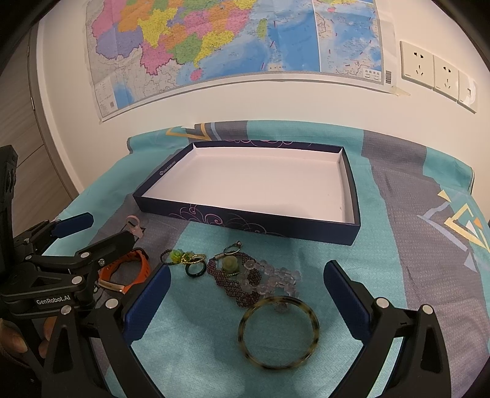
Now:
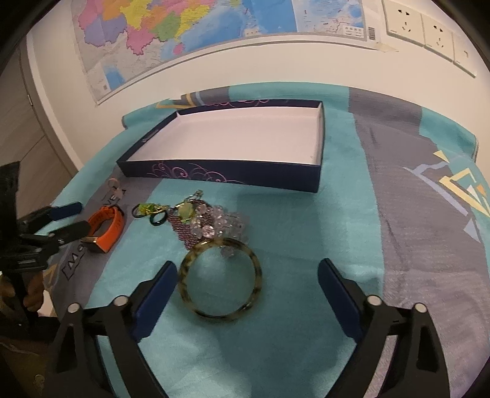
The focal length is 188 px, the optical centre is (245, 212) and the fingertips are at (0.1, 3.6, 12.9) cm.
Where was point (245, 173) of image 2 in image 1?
[289, 228]
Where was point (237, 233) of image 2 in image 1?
[292, 290]
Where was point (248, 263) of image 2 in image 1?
[303, 317]
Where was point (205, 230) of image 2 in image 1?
[262, 289]
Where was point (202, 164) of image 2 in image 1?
[243, 215]
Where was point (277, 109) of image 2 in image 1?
[300, 152]
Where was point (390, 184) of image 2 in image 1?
[407, 233]
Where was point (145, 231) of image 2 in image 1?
[181, 282]
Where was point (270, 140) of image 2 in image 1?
[299, 187]
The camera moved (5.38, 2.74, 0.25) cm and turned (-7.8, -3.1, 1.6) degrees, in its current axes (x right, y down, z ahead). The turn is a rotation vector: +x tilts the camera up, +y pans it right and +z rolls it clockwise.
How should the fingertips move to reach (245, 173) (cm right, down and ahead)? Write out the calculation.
In image 1: (289, 228)
Lens distortion: small
With the camera's turn undone = (289, 228) rotated by (7.8, 3.1, -1.6) degrees = (300, 201)
Parallax in x = 300 - 245 = 55 px
Pixels from centre = 300 - 245 = 55 px
Depth = (focal length × move right - pixels from centre × move ahead) / parallax = (188 × 5.38 - 55 × 0.25) / 55 = (1011.44 - 13.75) / 55 = 997.69 / 55 = 18.1 cm
Right of the camera = (x - centre x) × depth / focal length = (245 - 245) × 18.1 / 188 = 0.0 cm
Down from the camera = (y - centre y) × depth / focal length = (173 - 212) × 18.1 / 188 = -3.8 cm
Offset = (right, down, depth) - fingertips = (0.0, -3.8, 18.1) - (0.1, 3.6, 12.9) = (-0.1, -7.4, 5.2) cm
Would closing now pinch that exact spot? no
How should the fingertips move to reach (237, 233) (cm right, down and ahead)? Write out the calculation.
In image 1: (292, 290)
Lens distortion: small
With the camera's turn undone = (292, 290) rotated by (7.8, 3.1, -1.6) degrees = (302, 261)
Parallax in x = 302 - 237 = 65 px
Pixels from centre = 302 - 245 = 57 px
Depth = (focal length × move right - pixels from centre × move ahead) / parallax = (188 × 5.38 - 57 × 0.25) / 65 = (1011.44 - 14.25) / 65 = 997.19 / 65 = 15.3 cm
Right of the camera = (x - centre x) × depth / focal length = (237 - 245) × 15.3 / 188 = -0.7 cm
Down from the camera = (y - centre y) × depth / focal length = (233 - 212) × 15.3 / 188 = 1.7 cm
Offset = (right, down, depth) - fingertips = (-0.7, 1.7, 15.3) - (0.1, 3.6, 12.9) = (-0.8, -1.9, 2.4) cm
Would closing now pinch that exact spot? no
